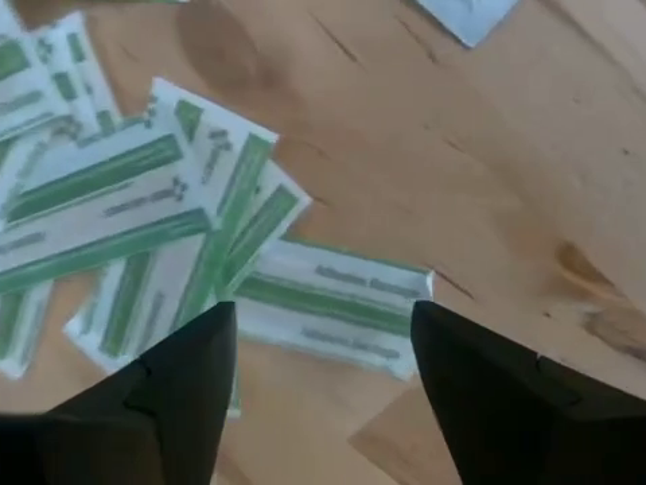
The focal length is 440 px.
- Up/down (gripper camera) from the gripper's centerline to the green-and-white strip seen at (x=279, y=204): up
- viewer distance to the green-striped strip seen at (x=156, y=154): 120 mm
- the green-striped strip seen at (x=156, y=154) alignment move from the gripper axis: left: 47 mm, up: 36 mm
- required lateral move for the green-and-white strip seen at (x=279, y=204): left
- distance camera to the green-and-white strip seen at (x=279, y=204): 119 mm
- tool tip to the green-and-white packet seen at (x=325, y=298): 16 mm
